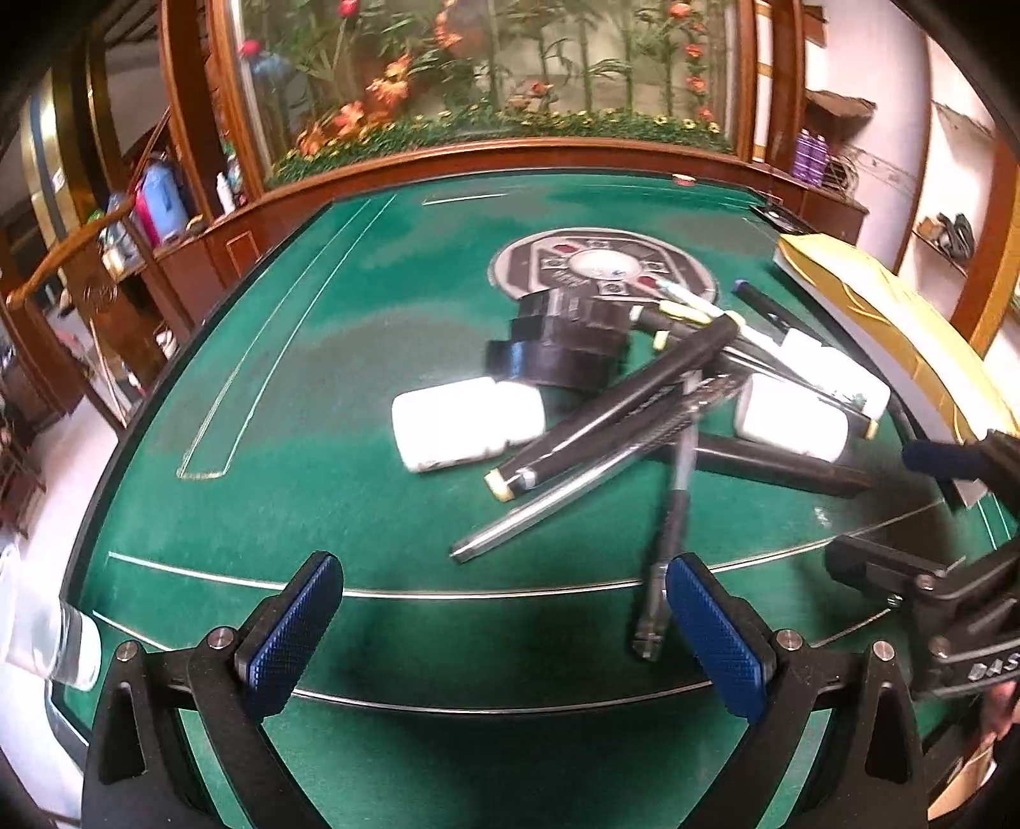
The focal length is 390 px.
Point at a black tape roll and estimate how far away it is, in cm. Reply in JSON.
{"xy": [536, 364], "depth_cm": 15.8}
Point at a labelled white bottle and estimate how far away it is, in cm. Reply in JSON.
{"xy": [465, 421], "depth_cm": 15.6}
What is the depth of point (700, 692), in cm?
10.4
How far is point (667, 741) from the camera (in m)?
0.09
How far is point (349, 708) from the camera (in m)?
0.11
